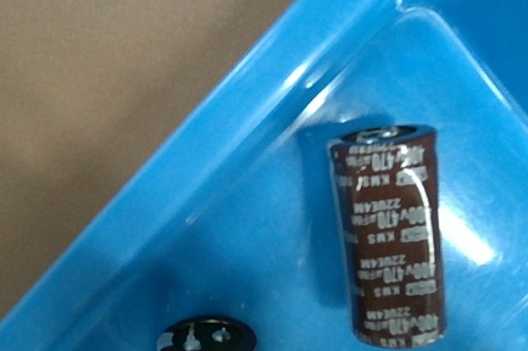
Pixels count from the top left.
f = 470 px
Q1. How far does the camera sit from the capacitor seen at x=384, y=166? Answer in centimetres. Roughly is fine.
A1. Roughly 12 centimetres

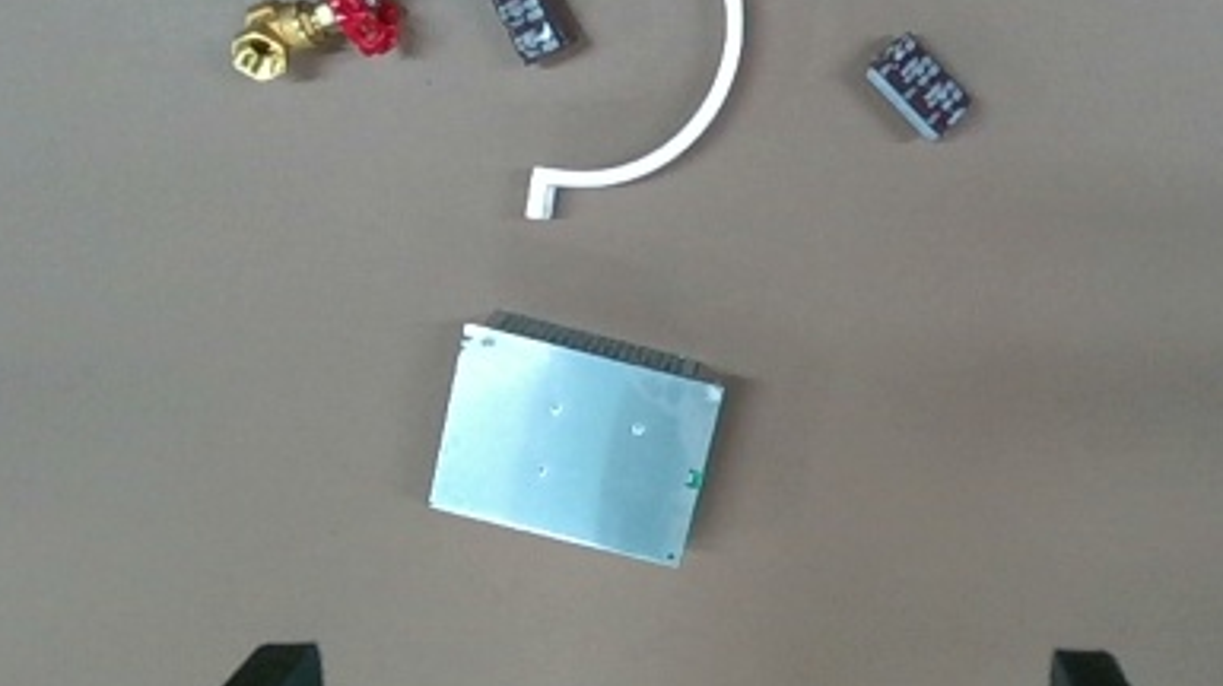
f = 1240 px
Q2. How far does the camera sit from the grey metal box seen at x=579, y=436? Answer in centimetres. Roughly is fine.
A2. Roughly 61 centimetres

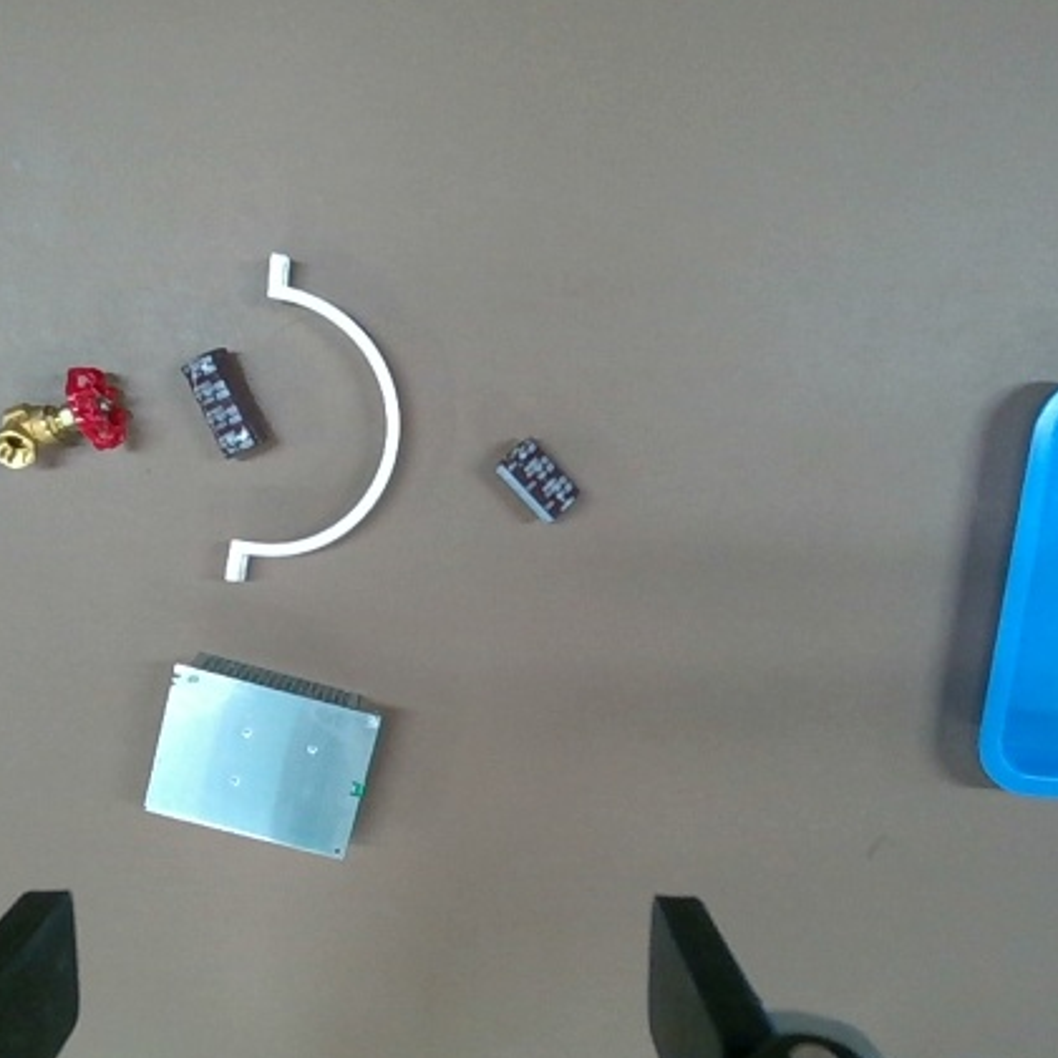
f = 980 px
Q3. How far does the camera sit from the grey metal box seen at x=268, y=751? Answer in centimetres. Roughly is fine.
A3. Roughly 60 centimetres

